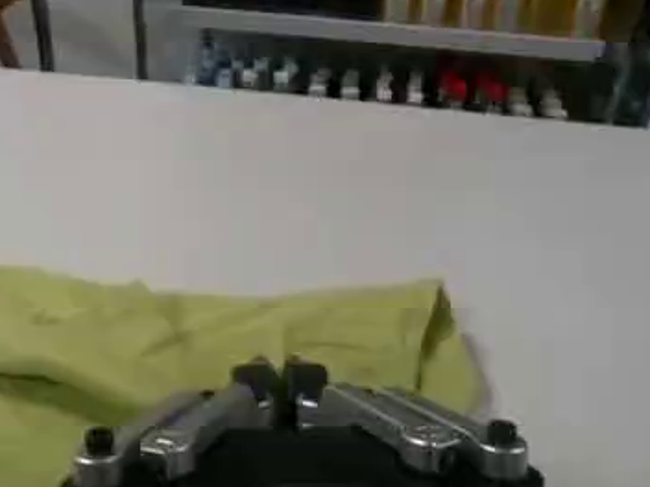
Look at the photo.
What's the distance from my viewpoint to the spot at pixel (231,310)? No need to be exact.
Around 31 centimeters.
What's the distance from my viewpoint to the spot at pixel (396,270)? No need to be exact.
Around 36 centimeters.
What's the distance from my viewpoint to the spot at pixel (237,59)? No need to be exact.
Around 149 centimeters.
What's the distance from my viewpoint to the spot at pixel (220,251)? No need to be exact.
Around 36 centimeters.
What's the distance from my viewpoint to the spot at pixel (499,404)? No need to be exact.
Around 27 centimeters.
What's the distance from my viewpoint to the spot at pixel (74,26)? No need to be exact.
Around 196 centimeters.
